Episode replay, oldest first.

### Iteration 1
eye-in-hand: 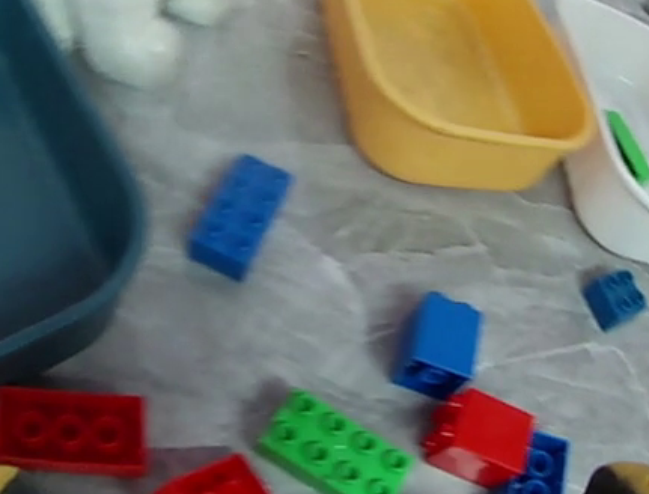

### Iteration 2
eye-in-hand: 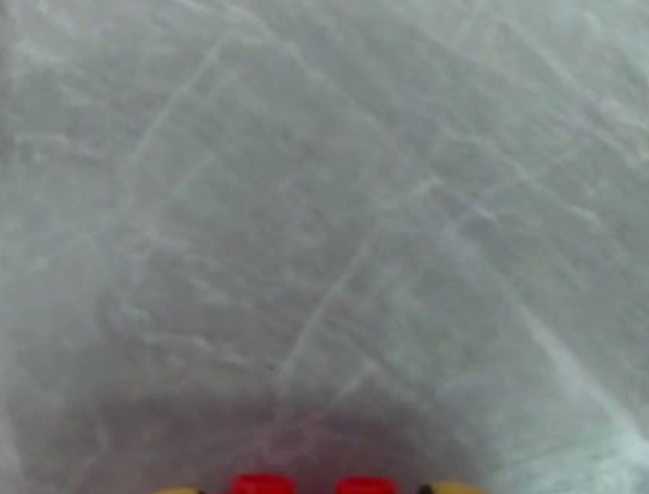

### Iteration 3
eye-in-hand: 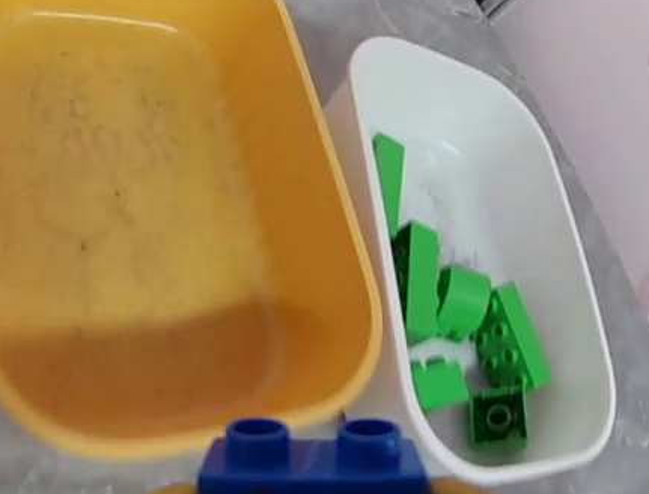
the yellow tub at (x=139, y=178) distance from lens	29.3 cm
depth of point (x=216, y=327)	28.5 cm
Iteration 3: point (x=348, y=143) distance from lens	30.5 cm
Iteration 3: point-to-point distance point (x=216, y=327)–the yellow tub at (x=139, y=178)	8.0 cm
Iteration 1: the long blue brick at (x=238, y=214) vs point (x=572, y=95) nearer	The long blue brick at (x=238, y=214)
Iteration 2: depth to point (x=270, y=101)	11.1 cm
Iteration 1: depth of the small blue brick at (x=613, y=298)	36.4 cm
